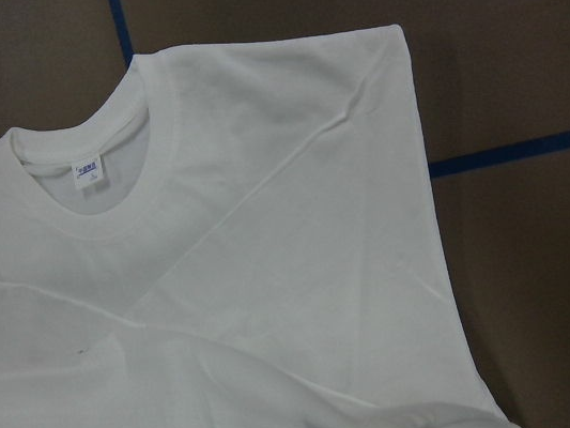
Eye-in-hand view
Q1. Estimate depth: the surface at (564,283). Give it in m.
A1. It's about 0.289 m away.

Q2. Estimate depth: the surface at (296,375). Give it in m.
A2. It's about 0.364 m away.

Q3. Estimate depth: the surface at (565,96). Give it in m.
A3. It's about 0.275 m away.

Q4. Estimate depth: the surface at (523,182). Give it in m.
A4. It's about 0.289 m away.

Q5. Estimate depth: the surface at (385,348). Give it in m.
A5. It's about 0.333 m away.

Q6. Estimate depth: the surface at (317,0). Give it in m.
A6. It's about 0.321 m away.

